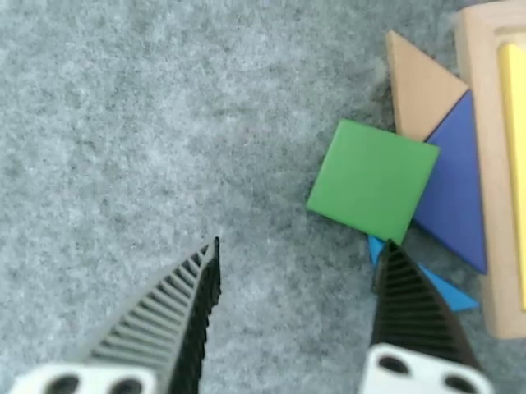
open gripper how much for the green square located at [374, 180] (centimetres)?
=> 3.5 cm
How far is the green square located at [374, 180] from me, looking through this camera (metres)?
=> 0.127 m
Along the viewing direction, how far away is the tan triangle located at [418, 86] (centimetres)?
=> 13.3 cm
